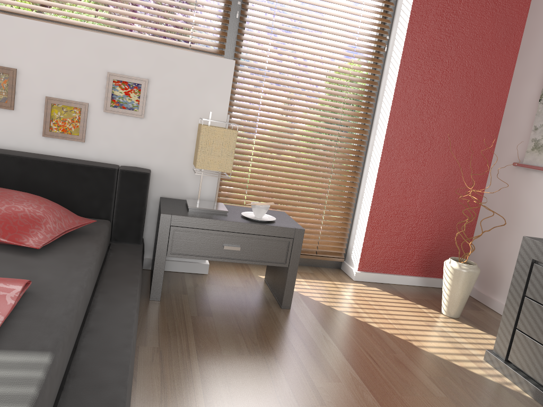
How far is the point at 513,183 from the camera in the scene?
2911 millimetres

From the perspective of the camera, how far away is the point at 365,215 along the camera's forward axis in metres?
3.04

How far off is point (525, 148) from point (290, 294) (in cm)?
172

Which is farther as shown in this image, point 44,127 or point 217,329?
point 44,127

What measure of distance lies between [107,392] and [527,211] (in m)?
2.54

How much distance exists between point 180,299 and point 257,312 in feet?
1.24

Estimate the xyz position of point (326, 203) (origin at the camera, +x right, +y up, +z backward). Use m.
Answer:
(0.37, 0.00, -3.10)

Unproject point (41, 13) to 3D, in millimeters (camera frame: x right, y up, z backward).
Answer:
(-1233, 1018, -2517)

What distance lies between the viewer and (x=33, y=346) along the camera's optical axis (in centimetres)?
110

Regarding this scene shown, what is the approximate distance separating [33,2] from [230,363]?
6.93 feet

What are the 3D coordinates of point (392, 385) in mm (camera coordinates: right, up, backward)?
(466, -701, -1816)

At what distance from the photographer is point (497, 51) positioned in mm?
2965

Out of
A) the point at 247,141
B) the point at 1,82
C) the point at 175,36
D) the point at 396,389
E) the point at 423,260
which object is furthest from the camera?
the point at 423,260

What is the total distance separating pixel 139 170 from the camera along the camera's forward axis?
92.3 inches

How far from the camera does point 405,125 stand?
292cm

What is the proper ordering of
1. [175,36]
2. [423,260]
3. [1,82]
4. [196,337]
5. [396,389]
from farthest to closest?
1. [423,260]
2. [175,36]
3. [1,82]
4. [196,337]
5. [396,389]

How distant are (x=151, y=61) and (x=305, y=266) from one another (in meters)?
1.62

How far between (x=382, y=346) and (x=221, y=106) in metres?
1.47

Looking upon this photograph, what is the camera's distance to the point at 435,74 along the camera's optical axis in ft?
9.52

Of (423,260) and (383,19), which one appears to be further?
(423,260)

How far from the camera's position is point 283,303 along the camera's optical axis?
2378mm

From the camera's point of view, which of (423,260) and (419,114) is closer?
(419,114)

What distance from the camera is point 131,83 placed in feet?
7.92
